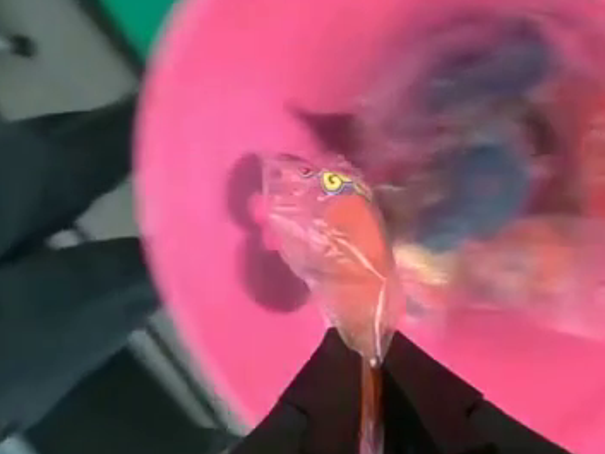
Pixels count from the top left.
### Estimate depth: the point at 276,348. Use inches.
7.1 in.

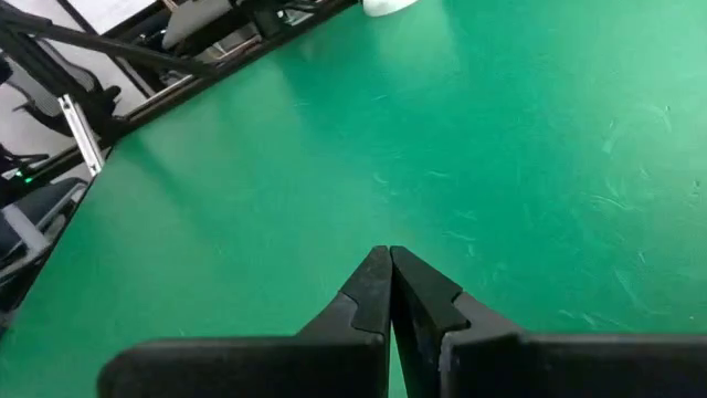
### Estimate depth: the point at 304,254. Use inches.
10.4 in.

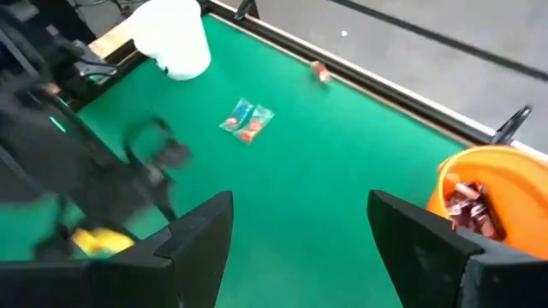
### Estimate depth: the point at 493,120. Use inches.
56.6 in.

